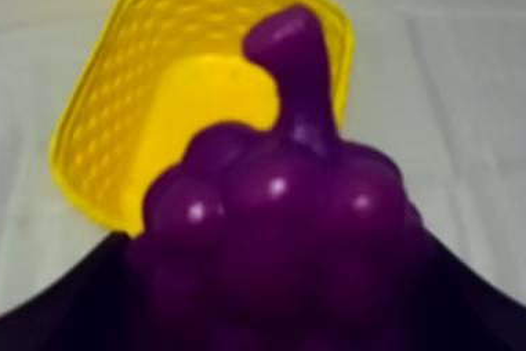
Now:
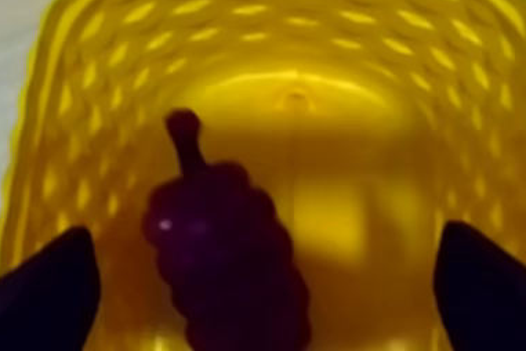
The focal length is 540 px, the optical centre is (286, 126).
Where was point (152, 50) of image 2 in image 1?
[164, 28]
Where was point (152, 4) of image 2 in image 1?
[169, 2]
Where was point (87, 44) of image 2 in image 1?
[136, 12]
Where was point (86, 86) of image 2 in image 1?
[131, 32]
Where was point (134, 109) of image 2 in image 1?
[148, 58]
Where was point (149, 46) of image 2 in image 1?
[163, 25]
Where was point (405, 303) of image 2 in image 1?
hidden
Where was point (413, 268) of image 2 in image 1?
hidden
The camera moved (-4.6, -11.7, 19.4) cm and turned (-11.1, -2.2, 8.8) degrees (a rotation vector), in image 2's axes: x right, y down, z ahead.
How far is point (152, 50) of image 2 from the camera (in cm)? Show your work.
In image 1: (164, 28)
Lens distortion: small
With the camera's turn undone = (164, 28) rotated by (11.1, 2.2, -8.8) degrees = (157, -64)
Shift in y = -64 - 50 = -114 px
Pixels from centre = -64 - 126 = -190 px
Depth = (focal length · move down - pixels from centre · move ahead) / shift = (540 · (-11.7) - (-190) · 19.4) / (-114) = (-6318 - (-3686)) / (-114) = -2632 / (-114) = 23.1 cm
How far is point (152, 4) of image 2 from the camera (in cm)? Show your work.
In image 1: (169, 2)
Lens distortion: too large to triangulate
Depth by eye ≈ 20.6 cm
